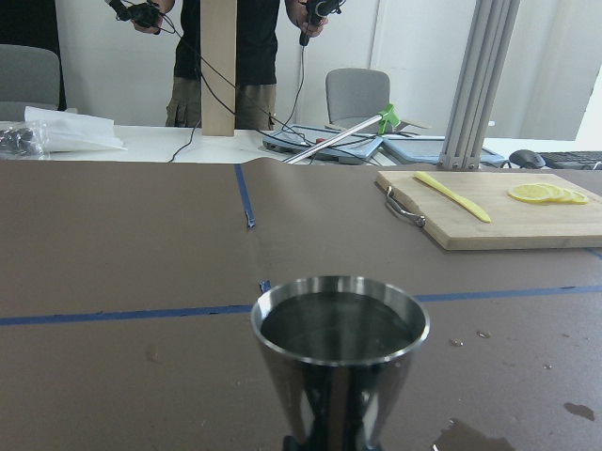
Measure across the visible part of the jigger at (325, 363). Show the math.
Real size ≈ 5.5 cm
Edge pixels: (266, 363), (408, 363)
Size in the image = 408 − 266 = 142 px
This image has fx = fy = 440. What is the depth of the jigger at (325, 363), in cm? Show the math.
Depth = focal length × real size ÷ size in the image = 440 × 5.5 ÷ 142 = 17.0 cm
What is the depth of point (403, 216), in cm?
57.4
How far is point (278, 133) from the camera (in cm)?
125.3
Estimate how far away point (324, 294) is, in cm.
20.3
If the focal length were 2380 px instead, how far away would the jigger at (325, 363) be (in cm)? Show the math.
Depth = focal length × real size ÷ size in the image = 2380 × 5.5 ÷ 142 = 92.2 cm
